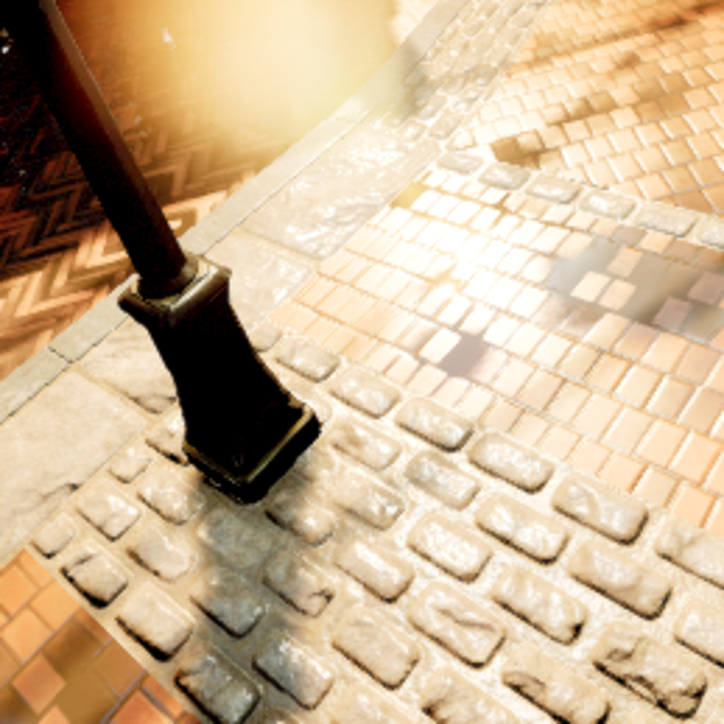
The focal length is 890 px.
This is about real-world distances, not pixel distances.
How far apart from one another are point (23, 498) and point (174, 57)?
402 cm

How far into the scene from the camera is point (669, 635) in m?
2.67

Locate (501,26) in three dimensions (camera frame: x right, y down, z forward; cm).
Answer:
(91, -218, 547)

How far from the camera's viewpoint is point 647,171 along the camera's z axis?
4.03m

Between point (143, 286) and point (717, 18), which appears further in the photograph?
point (717, 18)

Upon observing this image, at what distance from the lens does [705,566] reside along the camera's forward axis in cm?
277

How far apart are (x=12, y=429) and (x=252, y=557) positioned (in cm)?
140

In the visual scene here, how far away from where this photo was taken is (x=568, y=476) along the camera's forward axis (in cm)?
309

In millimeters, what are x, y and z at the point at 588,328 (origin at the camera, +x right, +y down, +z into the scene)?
(887, -150, 3515)

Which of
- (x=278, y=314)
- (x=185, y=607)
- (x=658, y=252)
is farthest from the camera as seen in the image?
(x=278, y=314)

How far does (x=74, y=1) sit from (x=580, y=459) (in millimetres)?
7060

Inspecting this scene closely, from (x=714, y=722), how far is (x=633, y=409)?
1.03m

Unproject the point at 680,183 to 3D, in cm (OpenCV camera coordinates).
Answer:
(144, -81, 391)

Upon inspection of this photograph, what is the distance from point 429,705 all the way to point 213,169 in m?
3.47

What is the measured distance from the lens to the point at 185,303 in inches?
113

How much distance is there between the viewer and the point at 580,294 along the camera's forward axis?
363 cm

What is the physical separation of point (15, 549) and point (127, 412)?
641mm

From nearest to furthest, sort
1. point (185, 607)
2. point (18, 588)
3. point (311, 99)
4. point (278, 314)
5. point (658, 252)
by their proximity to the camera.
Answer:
point (185, 607), point (18, 588), point (658, 252), point (278, 314), point (311, 99)

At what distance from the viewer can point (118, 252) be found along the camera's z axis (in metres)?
4.94

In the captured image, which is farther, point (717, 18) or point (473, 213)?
point (717, 18)

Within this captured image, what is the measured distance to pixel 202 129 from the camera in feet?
18.6

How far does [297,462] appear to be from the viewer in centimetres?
344
